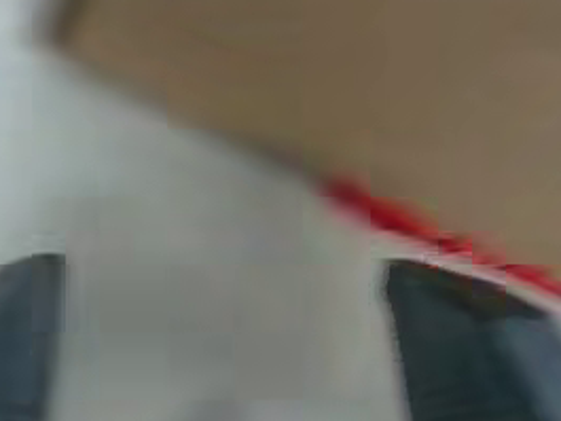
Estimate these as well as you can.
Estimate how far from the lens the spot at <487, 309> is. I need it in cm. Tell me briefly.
The camera is 8.0 cm from the spot at <487, 309>.
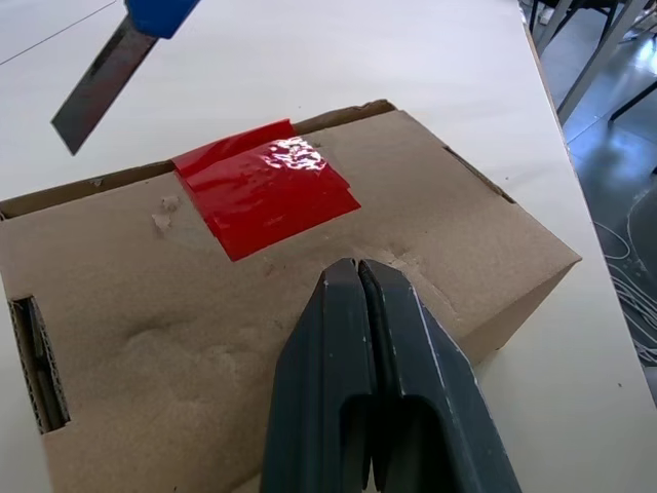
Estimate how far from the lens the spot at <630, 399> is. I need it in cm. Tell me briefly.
The camera is 13.2 cm from the spot at <630, 399>.
